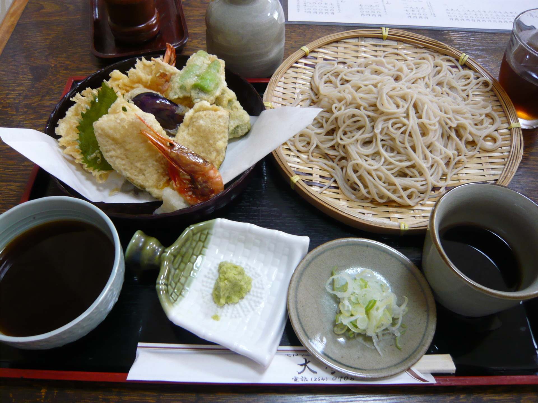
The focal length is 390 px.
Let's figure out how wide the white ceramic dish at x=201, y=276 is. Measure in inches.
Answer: 4.6
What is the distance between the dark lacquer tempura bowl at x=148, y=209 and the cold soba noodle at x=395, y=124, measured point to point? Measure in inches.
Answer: 9.0
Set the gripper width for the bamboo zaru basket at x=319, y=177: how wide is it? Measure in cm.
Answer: 23.1
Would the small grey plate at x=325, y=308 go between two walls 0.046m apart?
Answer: nope
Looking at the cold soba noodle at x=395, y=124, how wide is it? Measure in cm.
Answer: 19.2
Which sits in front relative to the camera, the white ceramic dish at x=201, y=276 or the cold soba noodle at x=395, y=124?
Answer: white ceramic dish
